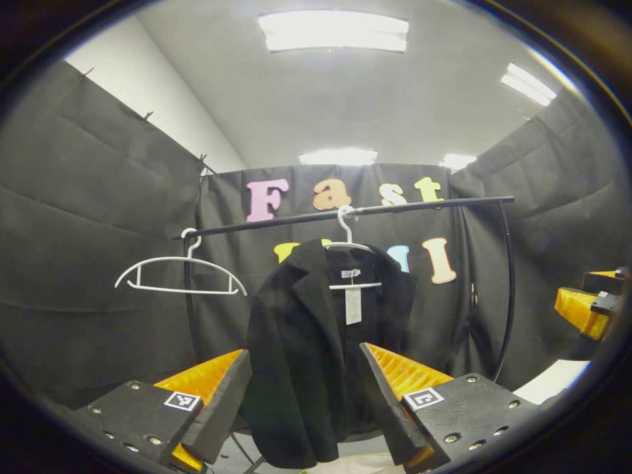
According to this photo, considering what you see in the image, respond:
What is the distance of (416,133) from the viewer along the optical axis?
2.472 m

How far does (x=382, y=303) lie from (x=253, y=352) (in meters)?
0.338

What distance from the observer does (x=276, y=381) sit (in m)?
0.286

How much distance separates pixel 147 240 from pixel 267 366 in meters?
1.007

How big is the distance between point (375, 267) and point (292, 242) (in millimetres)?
833

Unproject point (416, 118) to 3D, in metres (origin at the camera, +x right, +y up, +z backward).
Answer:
(1.299, 1.688, -2.212)

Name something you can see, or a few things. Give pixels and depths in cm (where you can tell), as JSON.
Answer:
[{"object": "empty white hanger", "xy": [180, 274]}, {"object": "black rail", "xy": [357, 211], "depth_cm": 52.9}, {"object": "black jacket", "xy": [301, 346], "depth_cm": 33.9}]

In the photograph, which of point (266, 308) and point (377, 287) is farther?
point (377, 287)

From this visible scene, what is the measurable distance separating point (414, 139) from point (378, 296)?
295.1cm

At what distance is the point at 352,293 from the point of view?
0.502 meters

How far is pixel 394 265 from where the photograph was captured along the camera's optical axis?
50.8 cm

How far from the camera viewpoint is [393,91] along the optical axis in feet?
6.206

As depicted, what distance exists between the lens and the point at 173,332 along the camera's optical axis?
915 millimetres

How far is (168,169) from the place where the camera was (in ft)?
3.662

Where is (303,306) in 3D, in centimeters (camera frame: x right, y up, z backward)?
(-2.1, -13.7, -36.6)

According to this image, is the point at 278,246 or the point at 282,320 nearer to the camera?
the point at 282,320

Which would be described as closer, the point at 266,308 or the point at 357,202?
the point at 266,308

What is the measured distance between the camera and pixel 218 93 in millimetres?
1825
